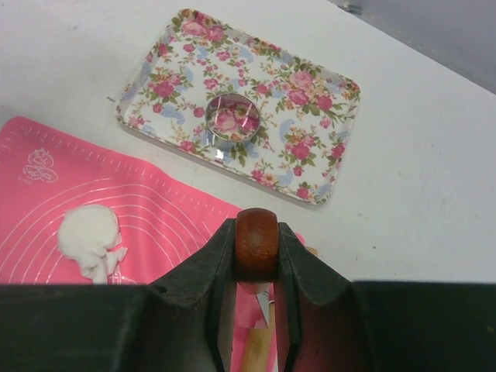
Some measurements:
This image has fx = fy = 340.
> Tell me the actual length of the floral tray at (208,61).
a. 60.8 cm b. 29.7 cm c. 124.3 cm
b
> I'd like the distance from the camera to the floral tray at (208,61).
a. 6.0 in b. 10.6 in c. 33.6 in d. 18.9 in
d
